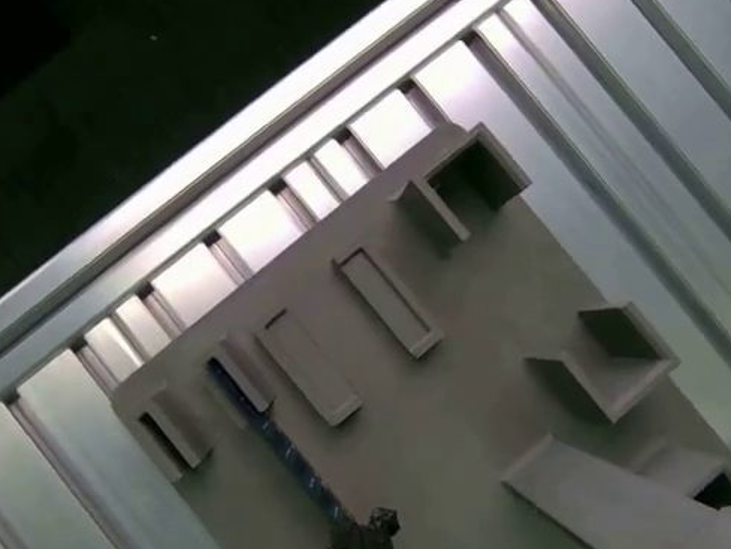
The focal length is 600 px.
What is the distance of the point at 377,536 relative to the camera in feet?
0.50

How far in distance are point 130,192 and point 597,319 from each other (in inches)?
36.81

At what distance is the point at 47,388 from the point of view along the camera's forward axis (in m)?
0.26

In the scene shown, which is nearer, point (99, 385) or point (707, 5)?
point (99, 385)

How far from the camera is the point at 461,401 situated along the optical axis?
27.0cm

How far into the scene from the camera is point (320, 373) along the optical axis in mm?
256

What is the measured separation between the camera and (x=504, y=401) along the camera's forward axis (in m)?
0.27

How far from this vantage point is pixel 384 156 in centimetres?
28.3

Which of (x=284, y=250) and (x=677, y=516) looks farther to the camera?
(x=284, y=250)

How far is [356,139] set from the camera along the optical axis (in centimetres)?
28.4

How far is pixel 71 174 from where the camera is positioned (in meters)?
1.02

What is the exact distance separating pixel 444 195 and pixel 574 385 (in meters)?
0.10

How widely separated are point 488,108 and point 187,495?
8.97 inches

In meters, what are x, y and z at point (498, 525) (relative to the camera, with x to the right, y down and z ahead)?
(0.060, 0.114, 0.268)

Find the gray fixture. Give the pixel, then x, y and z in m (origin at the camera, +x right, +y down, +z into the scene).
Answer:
(486, 383), at (0.055, 0.050, 0.272)

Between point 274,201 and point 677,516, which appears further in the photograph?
point 274,201

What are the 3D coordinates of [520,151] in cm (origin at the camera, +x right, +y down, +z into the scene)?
(7.3, -5.8, 29.0)

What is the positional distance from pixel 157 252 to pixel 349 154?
101 mm
